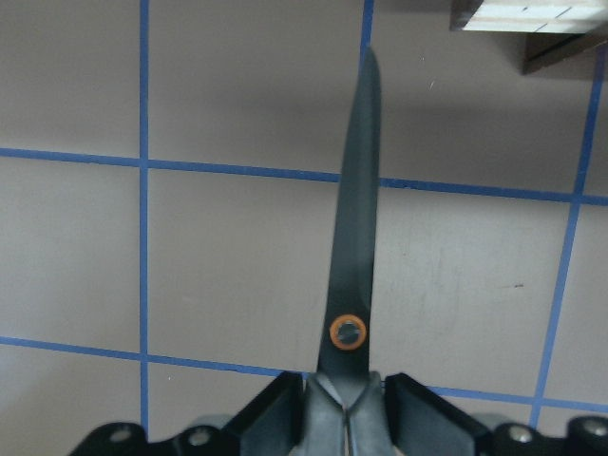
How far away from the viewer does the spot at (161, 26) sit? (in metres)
I'd say 0.474 m.
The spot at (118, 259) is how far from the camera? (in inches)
Looks like 20.8 in.
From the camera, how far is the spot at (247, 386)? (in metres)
Looks like 0.545 m.
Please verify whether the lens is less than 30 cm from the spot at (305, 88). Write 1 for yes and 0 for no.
0
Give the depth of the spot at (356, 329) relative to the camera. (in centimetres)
It's roughly 13.9 cm from the lens.
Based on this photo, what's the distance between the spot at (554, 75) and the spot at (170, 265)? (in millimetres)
Looks like 469 mm.
